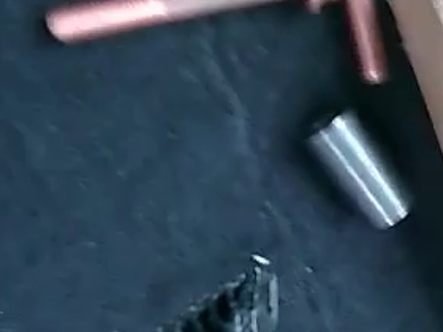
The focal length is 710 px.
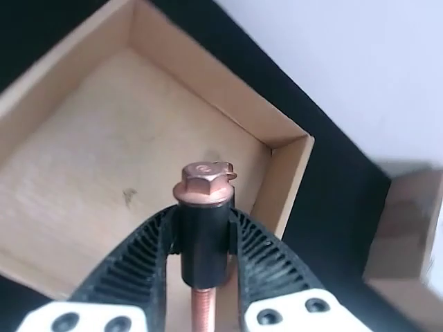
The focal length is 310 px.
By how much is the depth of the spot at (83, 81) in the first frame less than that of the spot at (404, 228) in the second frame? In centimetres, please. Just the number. 6.5
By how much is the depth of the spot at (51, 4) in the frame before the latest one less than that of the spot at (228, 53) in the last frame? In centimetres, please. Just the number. 6.1
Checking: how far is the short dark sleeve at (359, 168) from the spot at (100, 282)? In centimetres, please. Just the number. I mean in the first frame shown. 8.4
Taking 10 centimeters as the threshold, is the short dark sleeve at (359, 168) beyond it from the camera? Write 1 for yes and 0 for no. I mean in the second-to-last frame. 1
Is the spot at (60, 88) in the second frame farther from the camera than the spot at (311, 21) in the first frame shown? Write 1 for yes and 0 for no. 0
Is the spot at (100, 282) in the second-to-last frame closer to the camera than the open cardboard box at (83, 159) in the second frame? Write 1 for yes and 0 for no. 0
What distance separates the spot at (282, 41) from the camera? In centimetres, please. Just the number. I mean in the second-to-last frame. 20.9
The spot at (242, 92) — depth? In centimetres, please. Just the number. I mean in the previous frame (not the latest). 21.1
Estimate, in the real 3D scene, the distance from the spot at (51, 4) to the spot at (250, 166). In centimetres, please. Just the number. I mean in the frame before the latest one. 7.0
